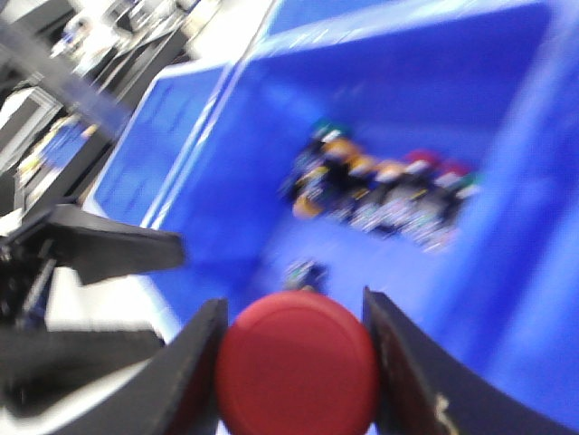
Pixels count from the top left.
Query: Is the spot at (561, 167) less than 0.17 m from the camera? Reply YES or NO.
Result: NO
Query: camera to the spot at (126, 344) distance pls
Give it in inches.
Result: around 8.0 in
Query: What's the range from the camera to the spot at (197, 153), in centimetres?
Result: around 57.8 cm
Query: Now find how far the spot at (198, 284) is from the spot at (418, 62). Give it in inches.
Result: around 15.6 in
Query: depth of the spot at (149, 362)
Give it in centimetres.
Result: around 8.4 cm
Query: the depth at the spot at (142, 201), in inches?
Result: around 39.9 in
